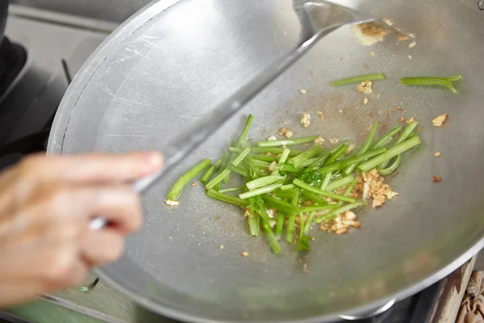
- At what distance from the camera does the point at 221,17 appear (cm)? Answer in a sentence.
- That's 63.0 cm.
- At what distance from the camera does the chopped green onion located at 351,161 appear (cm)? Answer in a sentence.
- That's 55.5 cm.
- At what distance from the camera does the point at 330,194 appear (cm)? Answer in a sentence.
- That's 54.5 cm.
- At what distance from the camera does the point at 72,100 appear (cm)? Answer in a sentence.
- That's 57.9 cm.
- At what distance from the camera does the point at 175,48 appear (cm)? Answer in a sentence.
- That's 62.4 cm.
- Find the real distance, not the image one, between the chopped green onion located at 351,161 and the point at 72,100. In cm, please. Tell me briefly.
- Approximately 20.7 cm.
